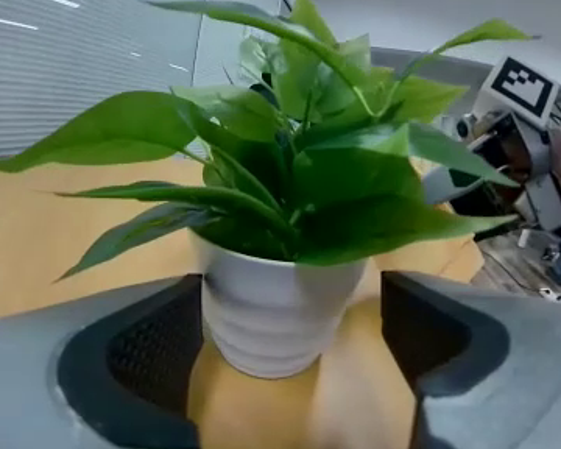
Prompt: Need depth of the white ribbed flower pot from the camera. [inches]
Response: The camera is 4.2 in from the white ribbed flower pot.

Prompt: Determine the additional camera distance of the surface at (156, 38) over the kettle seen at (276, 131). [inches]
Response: This photo doesn't show any kettle.

